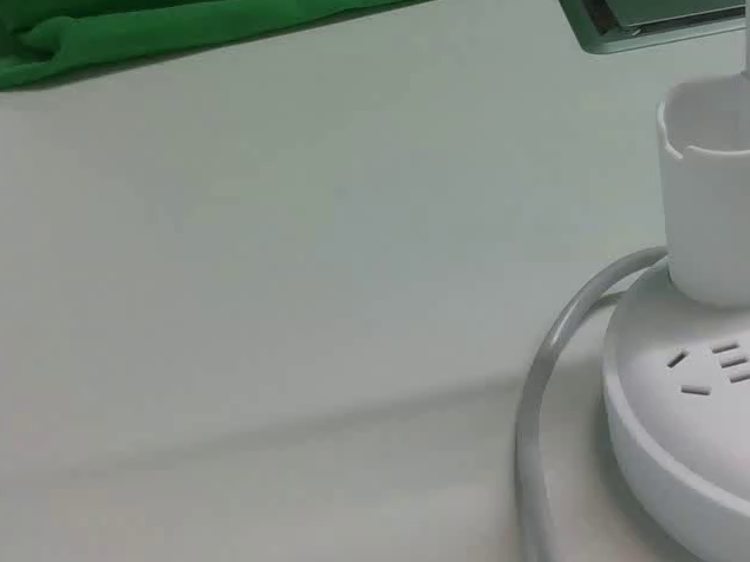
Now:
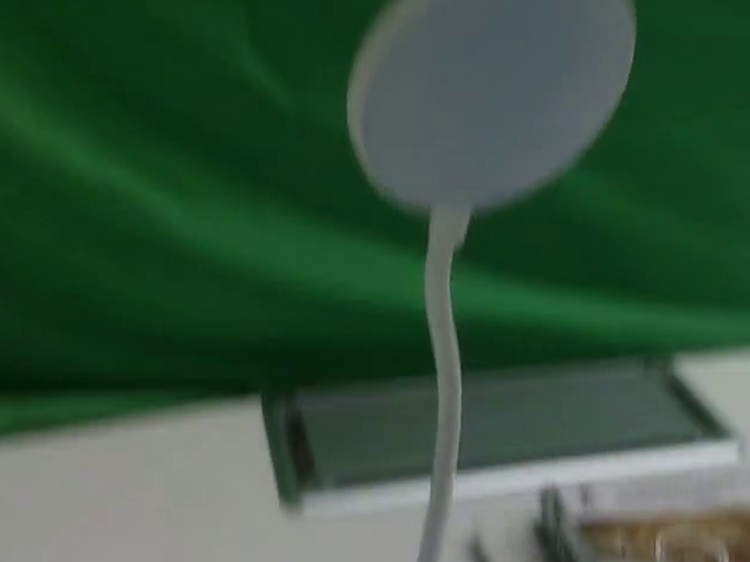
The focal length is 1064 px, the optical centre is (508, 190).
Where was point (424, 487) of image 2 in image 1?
[740, 17]
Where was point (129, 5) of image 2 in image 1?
out of view
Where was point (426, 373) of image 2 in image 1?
out of view
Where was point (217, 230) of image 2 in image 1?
out of view
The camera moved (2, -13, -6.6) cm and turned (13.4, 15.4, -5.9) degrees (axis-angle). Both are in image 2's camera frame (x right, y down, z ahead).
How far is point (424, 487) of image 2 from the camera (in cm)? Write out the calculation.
In image 1: (740, 17)
Lens distortion: small
Without the rotation = (740, 17) rotated by (-13.4, -15.4, 5.9) degrees = (452, 279)
Parallax in y = 279 − 487 = -208 px
Pixels from centre = 279 − 190 = 89 px
Depth = (focal length × move down − pixels from centre × move ahead) ÷ parallax = (1064 × (-13) − 89 × (-6.6)) ÷ (-208) = (-13832 − (-587.4)) ÷ (-208) = -13244.6 ÷ (-208) = 63.7 cm
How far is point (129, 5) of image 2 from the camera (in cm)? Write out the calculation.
In image 1: out of view, so can't triangulate
Estimated depth ≈ 59.5 cm
